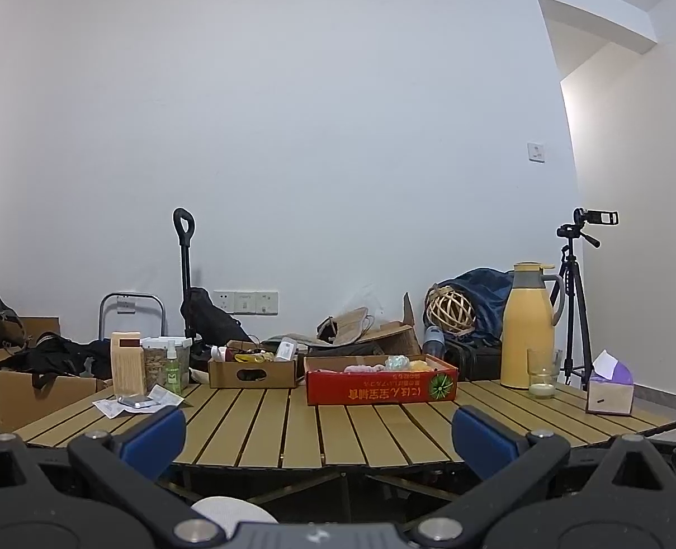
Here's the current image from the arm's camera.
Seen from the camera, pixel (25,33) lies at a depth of 1.5 meters.
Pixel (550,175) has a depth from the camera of 1.7 meters.
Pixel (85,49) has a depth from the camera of 1.6 meters.
